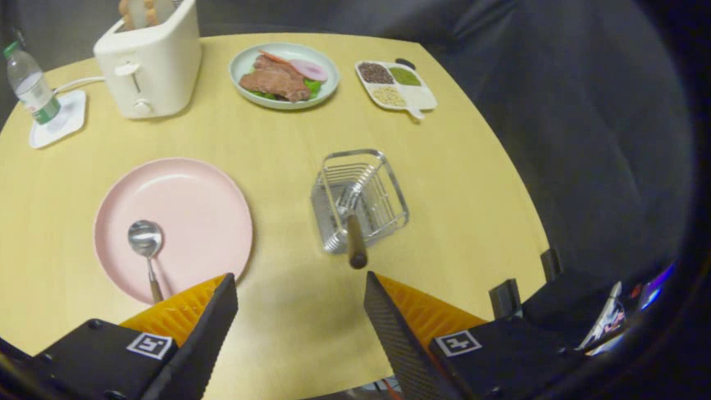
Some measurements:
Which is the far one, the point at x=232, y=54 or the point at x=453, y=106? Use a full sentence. Ranking the point at x=232, y=54 and the point at x=453, y=106 by depth, the farther comes out as the point at x=453, y=106.
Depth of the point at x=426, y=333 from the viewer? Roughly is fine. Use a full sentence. From where the picture was taken, the point at x=426, y=333 is about 92mm away.
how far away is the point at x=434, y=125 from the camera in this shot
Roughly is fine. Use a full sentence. The range from the camera to the point at x=434, y=125 is 517mm.
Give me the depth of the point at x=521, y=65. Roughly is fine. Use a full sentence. The estimated depth of the point at x=521, y=65 from the camera is 674mm.
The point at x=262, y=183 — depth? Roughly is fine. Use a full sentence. The depth of the point at x=262, y=183 is 349mm.
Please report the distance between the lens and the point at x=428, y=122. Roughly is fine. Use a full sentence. The distance between the camera and the point at x=428, y=122 comes out to 516mm.
